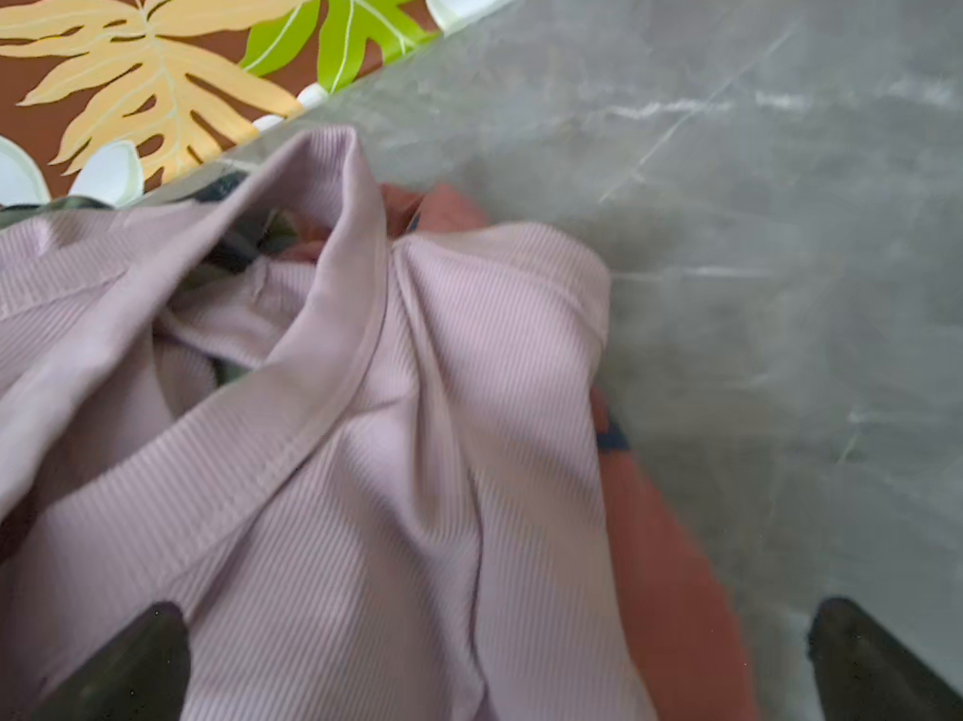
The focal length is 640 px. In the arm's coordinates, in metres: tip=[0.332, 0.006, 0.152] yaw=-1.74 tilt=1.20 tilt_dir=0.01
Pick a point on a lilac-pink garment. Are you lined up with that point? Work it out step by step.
Lilac-pink garment: pixel (358, 505)
Going straight down, the gripper lands at: (620, 709)
Offset right in the image ≈ -0.044 m
Offset up in the image ≈ 0.034 m
Image right, in the arm's axes = (cos(yaw), sin(yaw)) = (cos(-1.74), sin(-1.74)) = (-0.168, -0.986)
Image up, in the arm's axes = (-sin(yaw), cos(yaw)) = (0.986, -0.168)
Move = offset right * image right + offset up * image up = -0.044 * (-0.168, -0.986) + 0.034 * (0.986, -0.168) = (0.041, 0.038) m
New position = tip + move = (0.332, 0.006) + (0.041, 0.038) = (0.373, 0.044) m
Distance to move = sqrt(0.041^2 + 0.038^2) = 0.056 m
Lined up (within 0.02 m)? 0.056 >= 0.02, so no
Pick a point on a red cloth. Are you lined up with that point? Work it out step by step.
Red cloth: pixel (682, 633)
Going straight down, the gripper lands at: (620, 709)
Offset right in the image ≈ 0.012 m
Offset up in the image ≈ 0.018 m
Image right, in the arm's axes = (cos(yaw), sin(yaw)) = (cos(-1.74), sin(-1.74)) = (-0.168, -0.986)
Image up, in the arm's axes = (-sin(yaw), cos(yaw)) = (0.986, -0.168)
Move = offset right * image right + offset up * image up = 0.012 * (-0.168, -0.986) + 0.018 * (0.986, -0.168) = (0.016, -0.015) m
New position = tip + move = (0.332, 0.006) + (0.016, -0.015) = (0.348, -0.009) m
Distance to move = sqrt(0.016^2 + (-0.015)^2) = 0.022 m
Lined up (within 0.02 m)? 0.022 >= 0.02, so no
